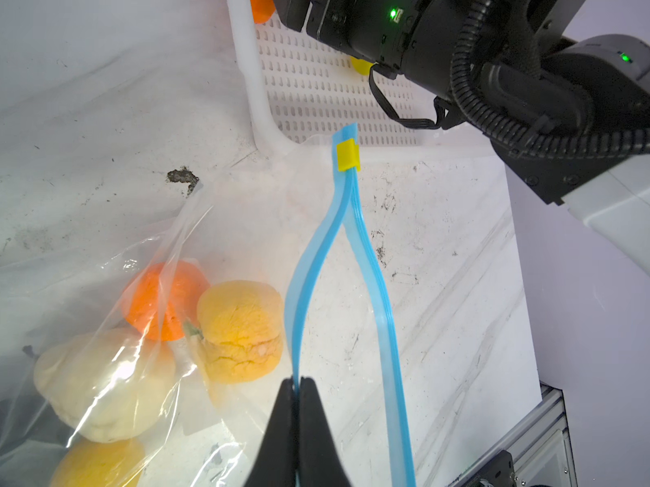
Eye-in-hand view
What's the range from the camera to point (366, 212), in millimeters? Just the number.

370

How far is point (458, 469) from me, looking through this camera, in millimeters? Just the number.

431

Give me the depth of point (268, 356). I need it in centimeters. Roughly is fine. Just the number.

17

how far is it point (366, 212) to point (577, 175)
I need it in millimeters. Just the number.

230

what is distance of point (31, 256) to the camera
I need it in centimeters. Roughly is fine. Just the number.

19

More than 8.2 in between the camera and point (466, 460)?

yes

